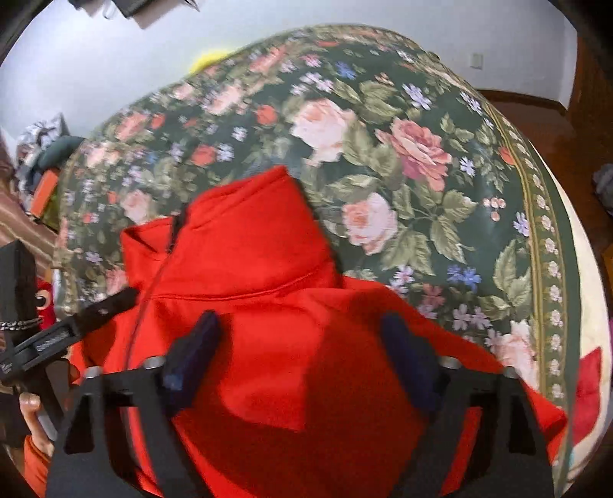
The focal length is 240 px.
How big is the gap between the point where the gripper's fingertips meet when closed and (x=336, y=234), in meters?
0.05

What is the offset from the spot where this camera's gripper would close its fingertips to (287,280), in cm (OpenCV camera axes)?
(-0.6, -2.4, -2.3)

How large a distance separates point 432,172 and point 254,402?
0.16 meters

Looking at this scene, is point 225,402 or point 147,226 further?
point 147,226

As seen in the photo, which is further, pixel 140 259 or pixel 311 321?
pixel 140 259

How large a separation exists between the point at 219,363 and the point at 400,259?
4.47 inches

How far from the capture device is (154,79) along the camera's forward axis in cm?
72.9

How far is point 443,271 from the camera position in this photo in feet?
0.42

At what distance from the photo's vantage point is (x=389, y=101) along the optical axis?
5.59 inches

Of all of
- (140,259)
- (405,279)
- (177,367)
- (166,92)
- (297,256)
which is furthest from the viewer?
(166,92)

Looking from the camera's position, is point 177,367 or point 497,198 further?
point 497,198

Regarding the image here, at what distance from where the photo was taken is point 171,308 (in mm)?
108

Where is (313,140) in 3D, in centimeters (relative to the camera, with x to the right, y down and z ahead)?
(0.9, -7.1, 13.5)

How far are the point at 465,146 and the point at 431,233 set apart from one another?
0.08 meters

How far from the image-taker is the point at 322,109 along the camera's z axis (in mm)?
137

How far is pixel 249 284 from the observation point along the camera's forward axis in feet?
0.35

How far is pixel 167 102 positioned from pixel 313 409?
41.7 cm

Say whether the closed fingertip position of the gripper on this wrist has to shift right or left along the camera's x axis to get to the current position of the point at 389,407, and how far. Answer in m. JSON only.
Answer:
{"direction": "right", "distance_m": 0.031}

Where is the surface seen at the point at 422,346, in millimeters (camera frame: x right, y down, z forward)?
(45, 34, 73)

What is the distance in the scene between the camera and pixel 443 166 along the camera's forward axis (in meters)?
0.13

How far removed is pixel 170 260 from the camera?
0.450ft

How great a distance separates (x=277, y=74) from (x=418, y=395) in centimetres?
23.3

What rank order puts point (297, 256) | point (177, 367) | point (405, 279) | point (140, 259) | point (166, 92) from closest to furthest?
point (177, 367), point (297, 256), point (405, 279), point (140, 259), point (166, 92)

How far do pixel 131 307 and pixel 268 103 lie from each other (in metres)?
0.19

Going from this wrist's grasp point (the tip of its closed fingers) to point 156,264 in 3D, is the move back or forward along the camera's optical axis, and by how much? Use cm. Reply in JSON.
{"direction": "forward", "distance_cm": 3.8}

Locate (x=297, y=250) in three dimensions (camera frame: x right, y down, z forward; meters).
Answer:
(-0.001, -0.001, 0.112)

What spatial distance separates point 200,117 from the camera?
23.3 centimetres
